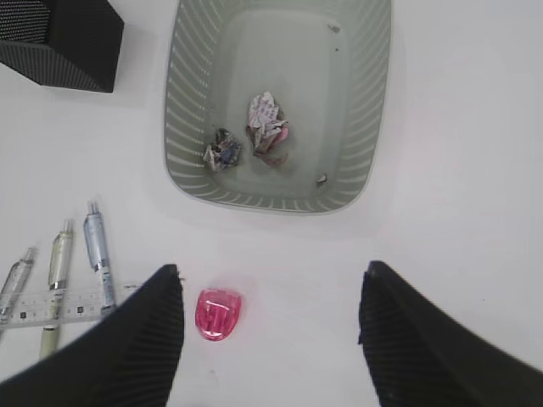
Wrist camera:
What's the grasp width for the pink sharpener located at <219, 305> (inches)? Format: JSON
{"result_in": 1.5}

